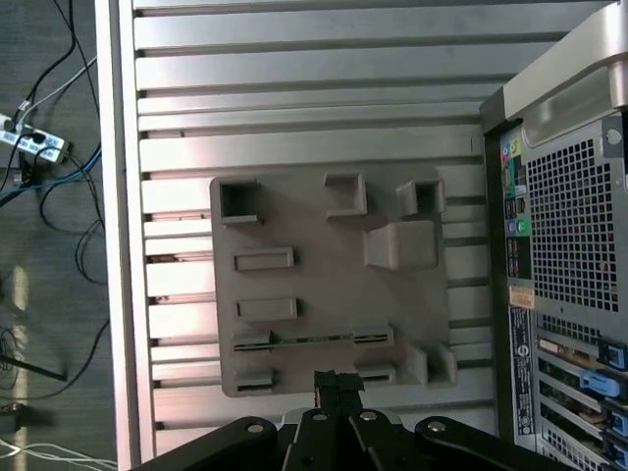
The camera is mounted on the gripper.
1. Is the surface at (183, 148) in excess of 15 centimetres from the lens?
yes
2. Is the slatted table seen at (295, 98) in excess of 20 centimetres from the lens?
yes
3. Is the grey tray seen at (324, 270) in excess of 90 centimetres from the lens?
no
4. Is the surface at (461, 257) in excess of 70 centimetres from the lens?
no
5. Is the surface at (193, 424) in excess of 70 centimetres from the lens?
no
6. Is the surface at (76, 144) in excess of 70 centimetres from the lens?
yes
